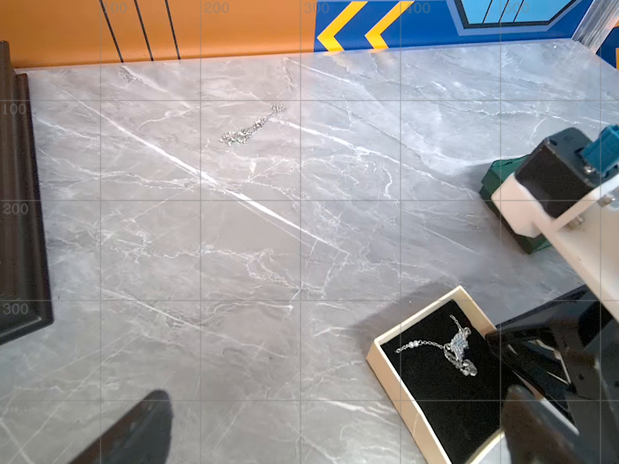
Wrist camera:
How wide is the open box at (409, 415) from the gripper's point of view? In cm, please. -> 8.1 cm
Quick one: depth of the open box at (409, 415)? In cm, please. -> 22.2 cm
